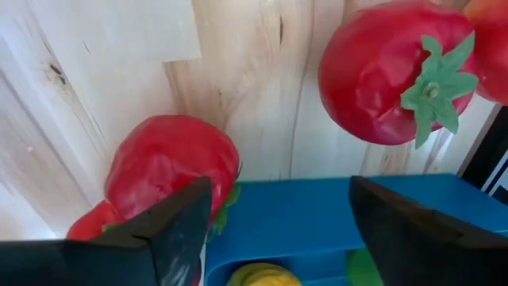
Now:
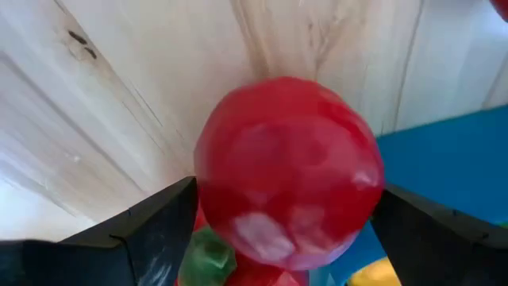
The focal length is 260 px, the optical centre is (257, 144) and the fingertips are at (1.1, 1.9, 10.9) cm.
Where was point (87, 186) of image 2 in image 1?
[33, 172]
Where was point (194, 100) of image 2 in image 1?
[130, 126]
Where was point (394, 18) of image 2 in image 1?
[281, 100]
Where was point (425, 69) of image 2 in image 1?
[310, 137]
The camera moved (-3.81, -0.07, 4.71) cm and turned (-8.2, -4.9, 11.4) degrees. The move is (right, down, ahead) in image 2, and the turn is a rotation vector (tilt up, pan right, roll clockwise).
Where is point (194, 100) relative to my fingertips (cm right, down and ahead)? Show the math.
Same point in image 1: (130, 126)
Lens distortion: small
With the camera's turn undone = (130, 126) rotated by (8.2, 4.9, -11.4) degrees = (150, 113)
Shift in x = 150 − 194 = -44 px
Pixels from centre = 150 − 257 = -107 px
Depth = (focal length × move right − pixels from centre × move ahead) ÷ shift = (260 × (-3.81) − (-107) × 4.71) ÷ (-44) = (-990.6 − (-503.97)) ÷ (-44) = -486.63 ÷ (-44) = 11.1 cm
Right of the camera = (x − centre x) × depth ÷ focal length = (194 − 257) × 11.1 ÷ 260 = -2.7 cm
Down from the camera = (y − centre y) × depth ÷ focal length = (100 − 144) × 11.1 ÷ 260 = -1.9 cm
From the fingertips = (right, down, depth) − fingertips = (-2.7, -1.9, 11.1) − (1.1, 1.9, 10.9) = (-3.8, -3.8, 0.2) cm
Would closing now pinch that exact spot? no
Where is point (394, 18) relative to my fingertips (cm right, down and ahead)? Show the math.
Same point in image 1: (281, 100)
Lens distortion: small
With the camera's turn undone = (281, 100) rotated by (8.2, 4.9, -11.4) degrees = (291, 54)
Shift in x = 291 − 394 = -103 px
Pixels from centre = 291 − 257 = 34 px
Depth = (focal length × move right − pixels from centre × move ahead) ÷ shift = (260 × (-3.81) − 34 × 4.71) ÷ (-103) = (-990.6 − 160.14) ÷ (-103) = -1150.74 ÷ (-103) = 11.2 cm
Right of the camera = (x − centre x) × depth ÷ focal length = (394 − 257) × 11.2 ÷ 260 = 5.9 cm
Down from the camera = (y − centre y) × depth ÷ focal length = (18 − 144) × 11.2 ÷ 260 = -5.4 cm
From the fingertips = (right, down, depth) − fingertips = (5.9, -5.4, 11.2) − (1.1, 1.9, 10.9) = (4.8, -7.3, 0.3) cm
Would closing now pinch that exact spot? no
